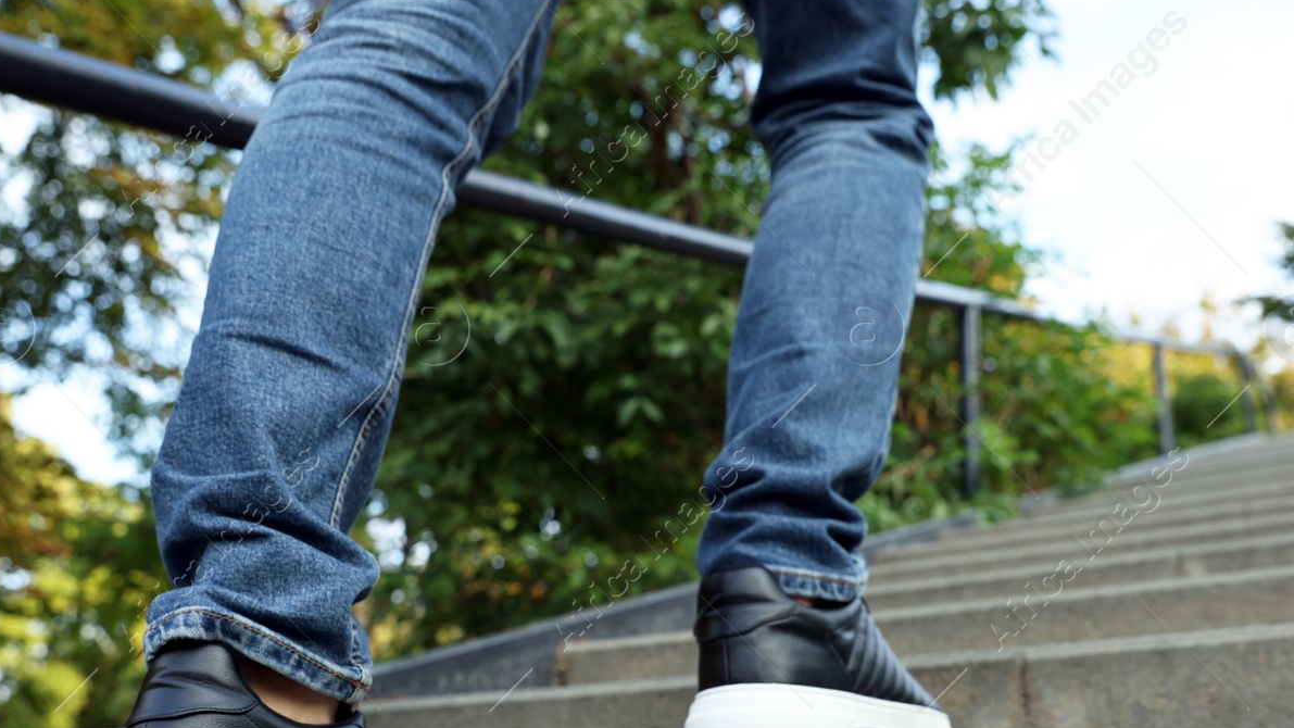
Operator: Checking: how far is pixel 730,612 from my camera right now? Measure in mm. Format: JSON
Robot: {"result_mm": 1040}
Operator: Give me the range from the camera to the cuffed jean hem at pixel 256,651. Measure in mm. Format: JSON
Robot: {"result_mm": 849}
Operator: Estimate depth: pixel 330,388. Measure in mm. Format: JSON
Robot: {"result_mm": 890}
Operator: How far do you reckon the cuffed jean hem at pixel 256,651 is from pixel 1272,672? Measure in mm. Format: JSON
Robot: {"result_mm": 787}
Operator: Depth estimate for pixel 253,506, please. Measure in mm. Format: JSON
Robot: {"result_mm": 854}
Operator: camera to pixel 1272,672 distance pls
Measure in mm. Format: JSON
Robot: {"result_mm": 1270}
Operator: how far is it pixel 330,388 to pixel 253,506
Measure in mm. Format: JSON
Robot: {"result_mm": 79}
